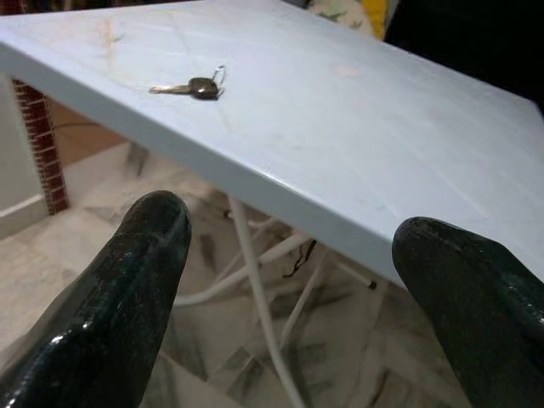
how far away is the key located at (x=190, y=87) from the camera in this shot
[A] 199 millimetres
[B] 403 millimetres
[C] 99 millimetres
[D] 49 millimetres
[B]
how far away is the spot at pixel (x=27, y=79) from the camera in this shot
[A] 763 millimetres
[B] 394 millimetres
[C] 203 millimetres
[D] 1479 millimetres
[B]
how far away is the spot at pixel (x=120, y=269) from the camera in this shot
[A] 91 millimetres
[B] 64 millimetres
[B]
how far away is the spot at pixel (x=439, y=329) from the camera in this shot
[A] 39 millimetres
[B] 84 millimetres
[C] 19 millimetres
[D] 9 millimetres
[B]
